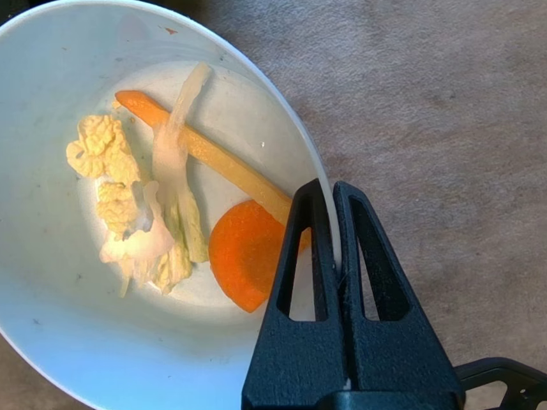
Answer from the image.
Q: how far between the grey carpet at column 461, row 136 and the dish at column 14, row 232
I need it in cm.
A: 70.2 centimeters.
Q: how far between the point at column 307, row 11 and the scraps at column 173, row 201
I need it in cm.
A: 70.8 centimeters.
Q: how far between the point at column 87, row 321 and the orange slice at column 241, row 254
I need it in cm.
A: 6.4 centimeters.
Q: how far between the point at column 115, row 209 and the point at column 194, row 243
I need it in cm.
A: 3.2 centimeters.
